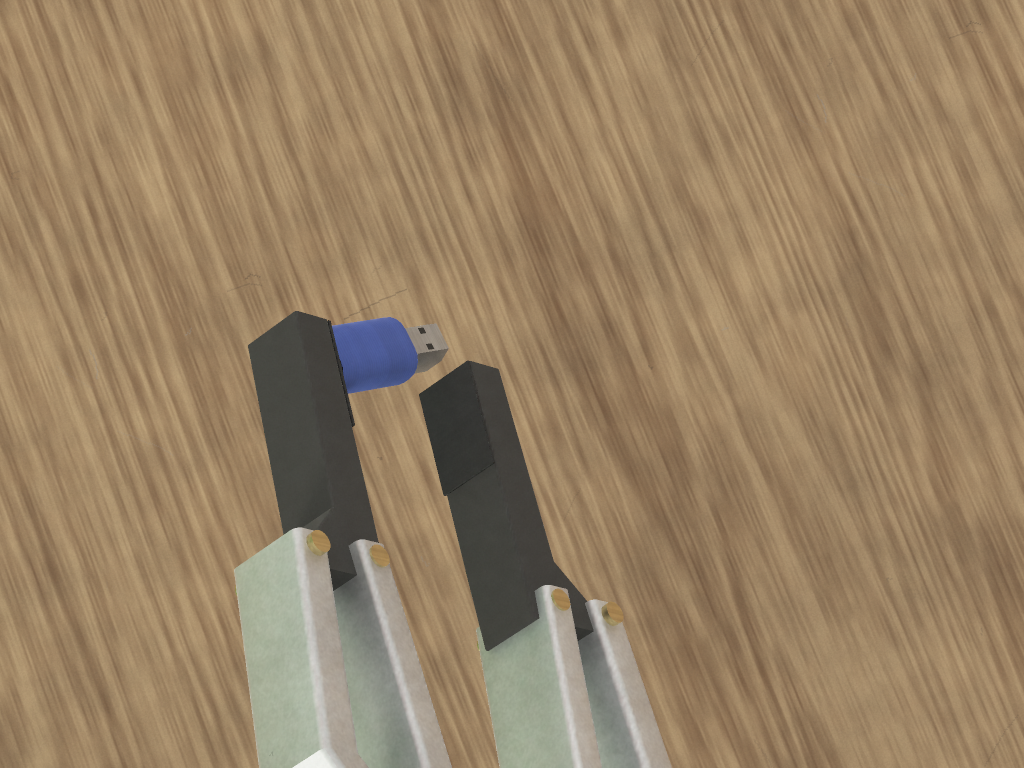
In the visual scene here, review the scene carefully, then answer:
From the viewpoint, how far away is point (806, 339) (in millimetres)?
2243

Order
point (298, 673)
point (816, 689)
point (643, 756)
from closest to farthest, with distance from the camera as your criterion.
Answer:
1. point (298, 673)
2. point (643, 756)
3. point (816, 689)

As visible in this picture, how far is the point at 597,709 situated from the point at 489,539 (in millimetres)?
38

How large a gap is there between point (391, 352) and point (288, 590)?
2.92 inches

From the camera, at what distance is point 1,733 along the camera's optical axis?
2178 mm

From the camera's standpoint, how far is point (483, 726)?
7.153ft

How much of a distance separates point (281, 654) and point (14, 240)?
145.4 centimetres

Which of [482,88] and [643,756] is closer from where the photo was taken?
[643,756]

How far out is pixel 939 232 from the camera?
7.417ft

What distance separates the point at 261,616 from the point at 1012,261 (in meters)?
1.459

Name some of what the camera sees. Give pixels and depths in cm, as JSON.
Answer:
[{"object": "plug", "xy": [386, 352], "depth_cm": 88.3}]

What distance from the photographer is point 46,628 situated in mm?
2195

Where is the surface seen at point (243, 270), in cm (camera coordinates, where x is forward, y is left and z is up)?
(225.3, 13.1, 5.5)

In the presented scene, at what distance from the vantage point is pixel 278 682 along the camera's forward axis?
82.1 cm

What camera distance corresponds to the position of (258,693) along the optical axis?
82.4cm

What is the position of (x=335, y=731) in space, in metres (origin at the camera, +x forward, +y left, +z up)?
(0.810, 0.031, -0.061)

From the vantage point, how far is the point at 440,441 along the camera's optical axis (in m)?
0.898
